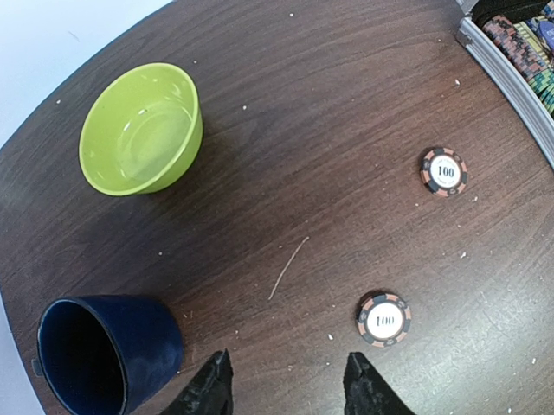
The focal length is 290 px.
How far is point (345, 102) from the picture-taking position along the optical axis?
231mm

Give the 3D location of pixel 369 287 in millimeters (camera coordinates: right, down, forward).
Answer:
(62, 53, 205)

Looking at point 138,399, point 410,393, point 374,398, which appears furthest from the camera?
point 410,393

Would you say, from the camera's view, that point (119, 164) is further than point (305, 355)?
Yes

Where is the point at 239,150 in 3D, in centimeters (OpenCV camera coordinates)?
(-3.7, -5.5, 23.5)

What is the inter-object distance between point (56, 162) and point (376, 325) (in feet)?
1.201

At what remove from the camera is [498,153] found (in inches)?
8.14

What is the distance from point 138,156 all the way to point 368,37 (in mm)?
243

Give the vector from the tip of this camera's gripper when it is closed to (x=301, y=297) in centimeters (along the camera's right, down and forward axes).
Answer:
(1.2, 0.7, 11.7)

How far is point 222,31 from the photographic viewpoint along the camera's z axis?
10.26 inches

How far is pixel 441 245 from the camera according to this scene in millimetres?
203

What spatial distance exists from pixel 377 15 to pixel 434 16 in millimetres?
66

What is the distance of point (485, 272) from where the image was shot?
0.194 m

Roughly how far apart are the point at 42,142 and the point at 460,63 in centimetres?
48.5

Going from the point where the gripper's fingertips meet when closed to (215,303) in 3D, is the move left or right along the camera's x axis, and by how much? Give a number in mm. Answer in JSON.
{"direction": "left", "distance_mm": 55}

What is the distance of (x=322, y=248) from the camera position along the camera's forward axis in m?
0.214

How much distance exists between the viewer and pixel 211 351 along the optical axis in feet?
0.693

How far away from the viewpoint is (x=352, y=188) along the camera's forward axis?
0.717 ft

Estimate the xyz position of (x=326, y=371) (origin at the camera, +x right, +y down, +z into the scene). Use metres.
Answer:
(0.032, 0.117, 0.198)

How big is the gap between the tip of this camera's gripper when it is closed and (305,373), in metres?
0.127

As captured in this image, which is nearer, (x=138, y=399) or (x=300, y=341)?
(x=138, y=399)

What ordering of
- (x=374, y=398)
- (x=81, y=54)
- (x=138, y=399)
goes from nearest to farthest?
1. (x=374, y=398)
2. (x=138, y=399)
3. (x=81, y=54)

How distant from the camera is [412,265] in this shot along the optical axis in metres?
0.203

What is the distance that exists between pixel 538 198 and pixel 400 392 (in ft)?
0.683

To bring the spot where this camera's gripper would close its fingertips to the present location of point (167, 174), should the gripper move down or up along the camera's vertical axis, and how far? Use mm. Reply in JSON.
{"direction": "up", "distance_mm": 82}

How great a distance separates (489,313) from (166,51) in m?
0.400
